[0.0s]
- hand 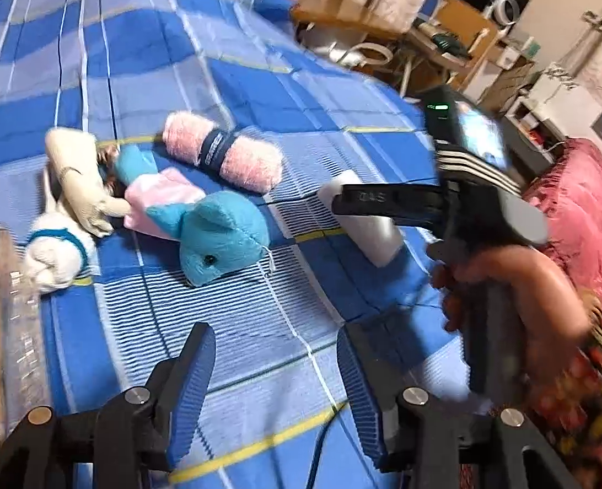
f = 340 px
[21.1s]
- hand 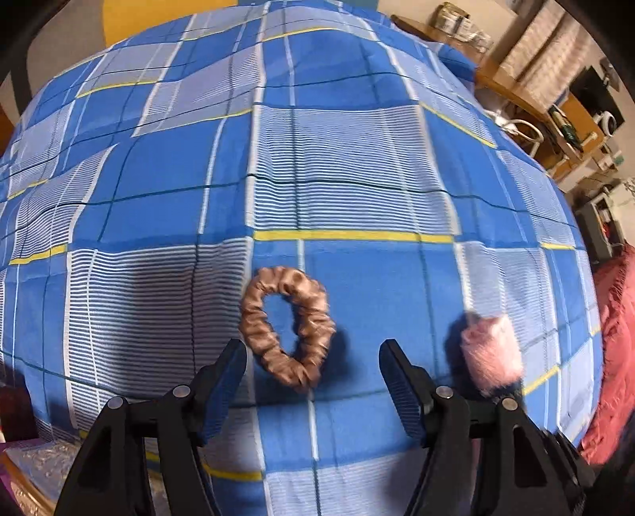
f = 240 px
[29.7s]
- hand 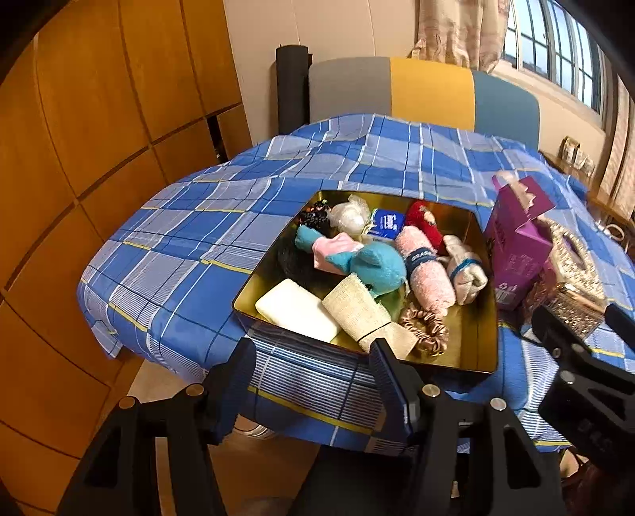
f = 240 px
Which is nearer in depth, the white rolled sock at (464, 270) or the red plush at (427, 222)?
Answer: the white rolled sock
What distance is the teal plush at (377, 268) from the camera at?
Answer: 9.8 inches
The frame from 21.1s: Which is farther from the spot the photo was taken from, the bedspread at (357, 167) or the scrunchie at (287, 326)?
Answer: the bedspread
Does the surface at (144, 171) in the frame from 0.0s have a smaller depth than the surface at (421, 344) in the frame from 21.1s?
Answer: nope
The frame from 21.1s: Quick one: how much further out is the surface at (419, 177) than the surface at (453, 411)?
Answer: 5.3 inches
